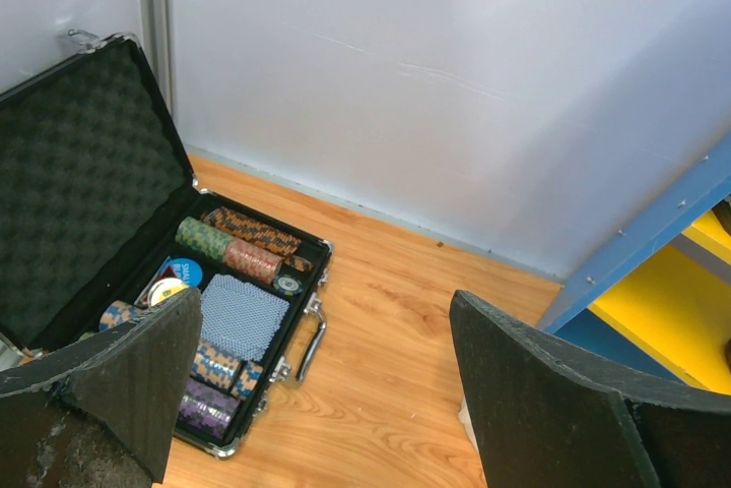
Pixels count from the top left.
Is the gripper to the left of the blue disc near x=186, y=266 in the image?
no
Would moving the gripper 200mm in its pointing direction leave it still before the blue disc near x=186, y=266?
yes
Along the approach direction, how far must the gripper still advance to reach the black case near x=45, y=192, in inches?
Approximately 8.8in.
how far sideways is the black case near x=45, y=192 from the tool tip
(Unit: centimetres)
Something like 27.5cm to the left.
